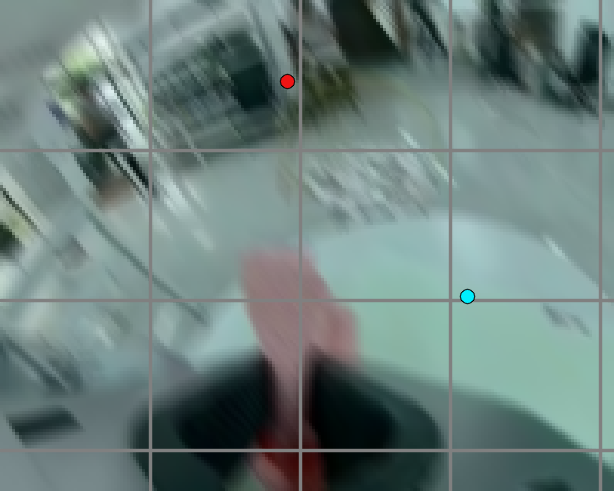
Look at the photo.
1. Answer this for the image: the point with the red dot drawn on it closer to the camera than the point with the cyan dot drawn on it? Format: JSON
{"value": false}
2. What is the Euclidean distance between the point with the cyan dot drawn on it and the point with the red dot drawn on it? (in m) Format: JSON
{"value_m": 3.31}
